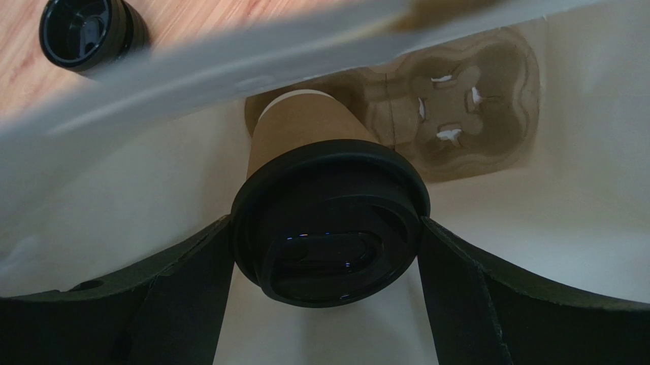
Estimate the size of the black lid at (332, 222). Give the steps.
Real span ≈ 8.2 cm
Edges: (232, 239), (429, 207)
Span in pixels = √((429 - 232)² + (239 - 207)²) = 200 px
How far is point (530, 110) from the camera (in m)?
0.28
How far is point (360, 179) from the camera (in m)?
0.12
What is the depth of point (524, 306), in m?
0.07
